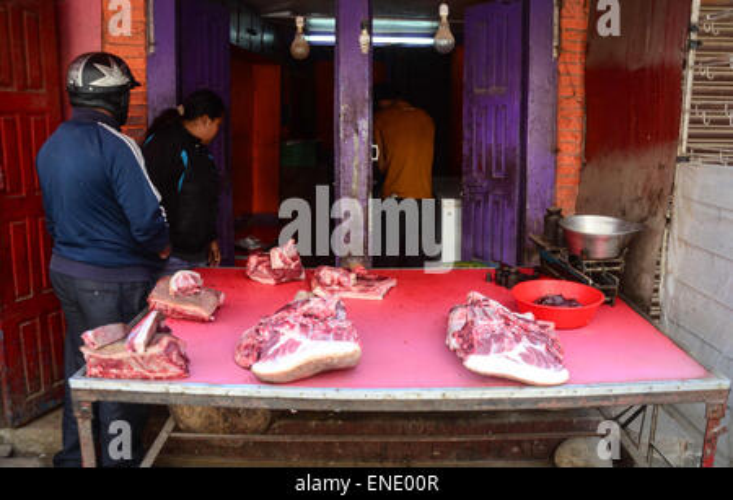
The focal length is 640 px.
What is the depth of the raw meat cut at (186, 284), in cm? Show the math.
Edge pixels: (169, 283), (203, 283)
Actual size ≈ 18.4 cm
Size in the image = 203 − 169 = 34 px
Depth = focal length × actual size / size in the image = 640 × 18.4 / 34 = 346.4 cm
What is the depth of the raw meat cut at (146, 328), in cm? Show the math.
Edge pixels: (158, 310), (130, 350)
Actual size ≈ 21.1 cm
Size in the image = √((158 − 130)² + (350 − 310)²) = 49 px
Depth = focal length × actual size / size in the image = 640 × 21.1 / 49 = 275.6 cm
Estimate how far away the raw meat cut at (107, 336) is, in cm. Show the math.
Edge pixels: (82, 342), (128, 328)
Actual size ≈ 20.7 cm
Size in the image = √((128 − 82)² + (342 − 328)²) = 48 px
Depth = focal length × actual size / size in the image = 640 × 20.7 / 48 = 276.0 cm
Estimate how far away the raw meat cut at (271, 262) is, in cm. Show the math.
Edge pixels: (246, 274), (300, 257)
Actual size ≈ 36.7 cm
Size in the image = √((300 − 246)² + (274 − 257)²) = 57 px
Depth = focal length × actual size / size in the image = 640 × 36.7 / 57 = 412.1 cm
